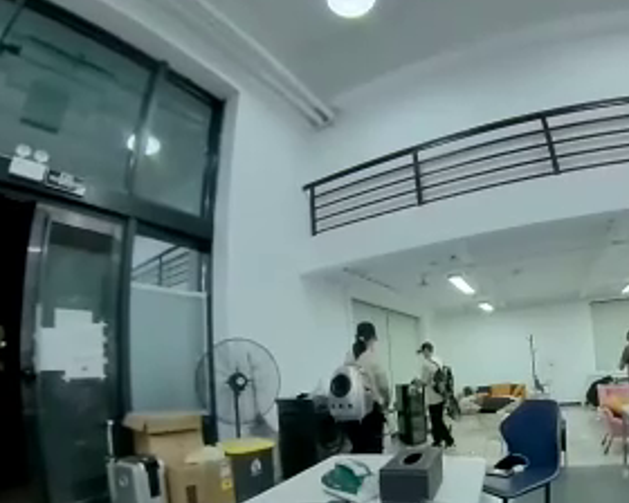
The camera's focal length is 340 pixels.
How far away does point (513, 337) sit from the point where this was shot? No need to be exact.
584 centimetres

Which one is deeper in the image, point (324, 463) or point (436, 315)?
Point (436, 315)

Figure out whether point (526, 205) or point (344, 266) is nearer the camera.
Point (526, 205)

